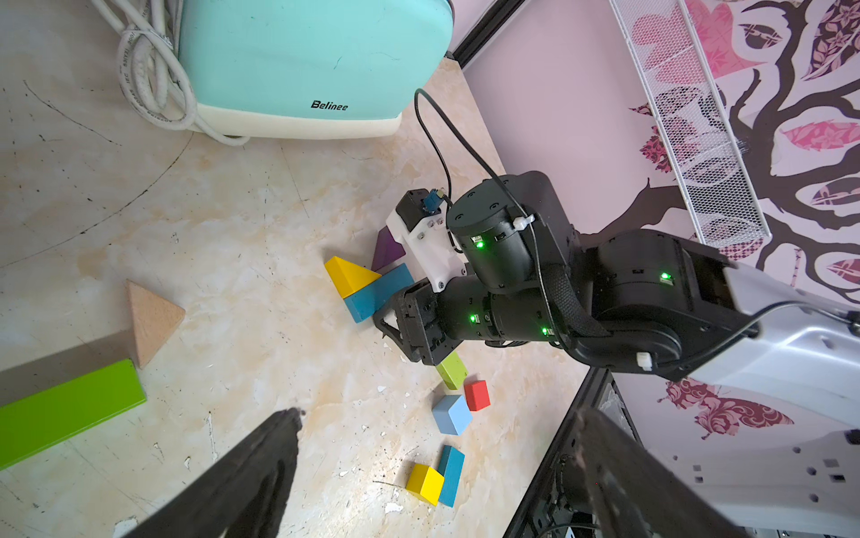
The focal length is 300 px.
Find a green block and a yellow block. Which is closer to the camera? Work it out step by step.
Green block: at (100, 398), depth ~ 18.0 cm
Yellow block: at (425, 483), depth ~ 30.5 cm
Comparison: 18.0 < 30.5
Closer to the camera: green block
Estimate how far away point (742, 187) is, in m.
0.492
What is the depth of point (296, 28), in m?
0.232
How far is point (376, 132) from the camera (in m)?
0.414
